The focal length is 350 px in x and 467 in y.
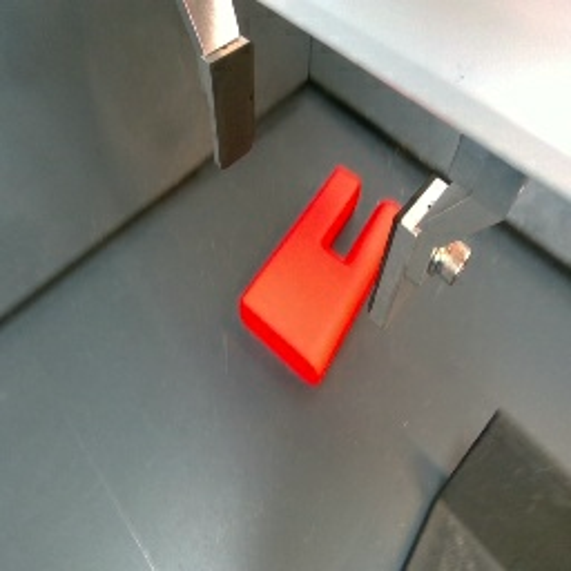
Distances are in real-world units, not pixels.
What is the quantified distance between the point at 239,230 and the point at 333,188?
2.50 inches

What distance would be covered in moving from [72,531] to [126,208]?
0.13 m

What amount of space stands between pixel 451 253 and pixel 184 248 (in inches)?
6.27

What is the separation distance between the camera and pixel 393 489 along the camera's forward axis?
0.540ft

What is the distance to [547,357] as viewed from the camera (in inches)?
7.84

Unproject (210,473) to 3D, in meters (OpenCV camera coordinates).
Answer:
(-0.032, 0.066, 0.164)

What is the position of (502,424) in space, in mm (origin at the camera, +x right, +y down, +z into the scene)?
(93, 43, 143)

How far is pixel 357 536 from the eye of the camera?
0.15 metres

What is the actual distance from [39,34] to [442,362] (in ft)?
0.84

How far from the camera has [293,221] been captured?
0.767ft

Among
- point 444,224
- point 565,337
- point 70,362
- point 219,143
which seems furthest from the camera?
point 565,337

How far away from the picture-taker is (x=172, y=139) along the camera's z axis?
23.0cm

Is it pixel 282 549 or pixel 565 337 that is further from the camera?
pixel 565 337

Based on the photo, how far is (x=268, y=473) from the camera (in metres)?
0.17

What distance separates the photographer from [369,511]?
0.525 feet

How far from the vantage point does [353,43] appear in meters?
0.08

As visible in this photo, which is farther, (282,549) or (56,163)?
(56,163)

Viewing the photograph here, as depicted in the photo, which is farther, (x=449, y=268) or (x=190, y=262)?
(x=190, y=262)

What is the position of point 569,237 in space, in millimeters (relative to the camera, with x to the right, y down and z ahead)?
(181, -23, 215)

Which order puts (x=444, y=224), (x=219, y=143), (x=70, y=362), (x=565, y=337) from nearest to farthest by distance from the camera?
(x=444, y=224)
(x=219, y=143)
(x=70, y=362)
(x=565, y=337)

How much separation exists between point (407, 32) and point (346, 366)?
0.459ft

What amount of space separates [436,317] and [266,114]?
17.0cm

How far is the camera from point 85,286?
0.20 meters
